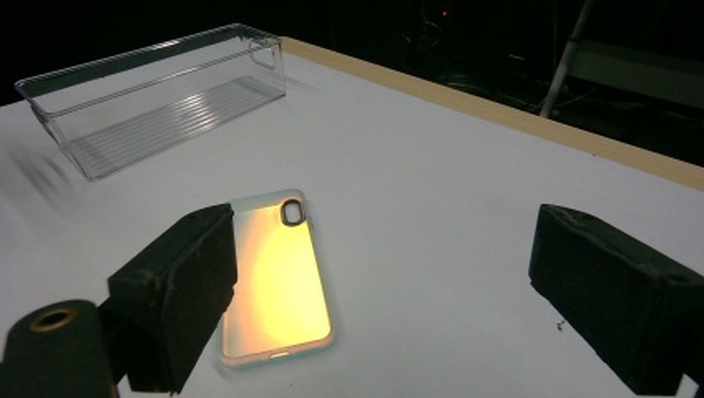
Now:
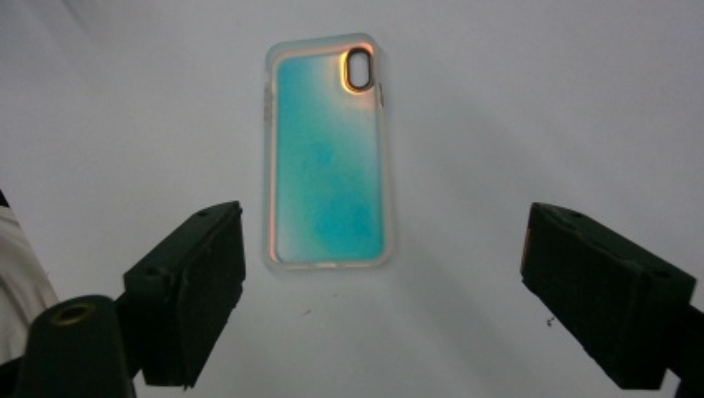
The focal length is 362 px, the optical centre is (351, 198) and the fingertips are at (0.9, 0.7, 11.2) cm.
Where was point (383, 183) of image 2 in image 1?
[322, 280]
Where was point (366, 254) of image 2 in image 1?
[315, 336]
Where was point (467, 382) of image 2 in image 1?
out of view
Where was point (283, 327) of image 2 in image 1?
out of view
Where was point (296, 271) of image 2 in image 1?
[248, 368]
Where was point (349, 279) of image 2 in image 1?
[301, 367]
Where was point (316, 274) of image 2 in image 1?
[268, 368]
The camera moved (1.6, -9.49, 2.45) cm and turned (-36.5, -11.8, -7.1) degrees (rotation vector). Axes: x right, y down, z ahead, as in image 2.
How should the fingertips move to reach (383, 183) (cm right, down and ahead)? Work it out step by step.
Same point in image 1: (322, 280)
Lens distortion: small
Without the rotation = (322, 280) rotated by (36.5, 11.8, 7.1) degrees = (405, 39)
Disparity in y = 39 - 183 = -144 px
Pixels from centre = 39 - 198 = -159 px
Depth = (focal length × move down - pixels from centre × move ahead) / disparity = (362 × (-9.49) - (-159) × 2.45) / (-144) = (-3435.38 - (-389.55)) / (-144) = -3045.83 / (-144) = 21.2 cm
Right of the camera = (x - centre x) × depth / focal length = (383 - 351) × 21.2 / 362 = 1.9 cm
Down from the camera = (y - centre y) × depth / focal length = (183 - 198) × 21.2 / 362 = -0.9 cm
From the fingertips = (right, down, depth) - fingertips = (1.9, -0.9, 21.2) - (0.9, 0.7, 11.2) = (1.0, -1.6, 10.0) cm
Is that point where the fingertips would close? no
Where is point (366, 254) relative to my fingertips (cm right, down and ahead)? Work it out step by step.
Same point in image 1: (315, 336)
Lens distortion: small
Without the rotation = (315, 336) rotated by (36.5, 11.8, 7.1) degrees = (390, 96)
Disparity in y = 96 - 254 = -158 px
Pixels from centre = 96 - 198 = -102 px
Depth = (focal length × move down - pixels from centre × move ahead) / disparity = (362 × (-9.49) - (-102) × 2.45) / (-158) = (-3435.38 - (-249.9)) / (-158) = -3185.48 / (-158) = 20.2 cm
Right of the camera = (x - centre x) × depth / focal length = (366 - 351) × 20.2 / 362 = 0.8 cm
Down from the camera = (y - centre y) × depth / focal length = (254 - 198) × 20.2 / 362 = 3.1 cm
From the fingertips = (right, down, depth) - fingertips = (0.8, 3.1, 20.2) - (0.9, 0.7, 11.2) = (-0.1, 2.4, 9.0) cm
Is that point where the fingertips would close? no
